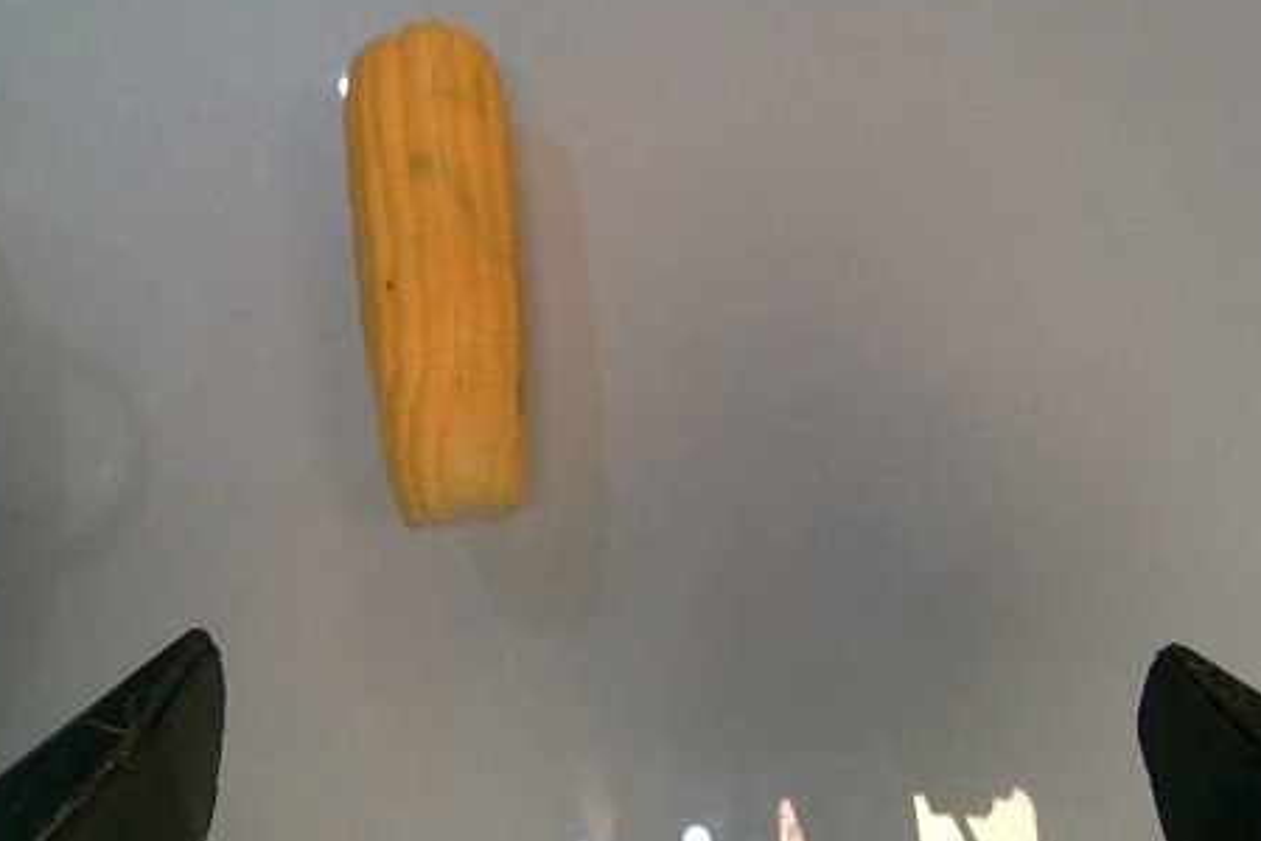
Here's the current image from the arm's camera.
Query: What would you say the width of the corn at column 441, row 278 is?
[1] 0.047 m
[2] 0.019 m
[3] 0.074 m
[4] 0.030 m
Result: 1
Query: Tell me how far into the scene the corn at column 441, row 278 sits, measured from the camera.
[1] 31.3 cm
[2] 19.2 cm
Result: 1
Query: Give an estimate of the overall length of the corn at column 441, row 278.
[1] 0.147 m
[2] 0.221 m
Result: 1
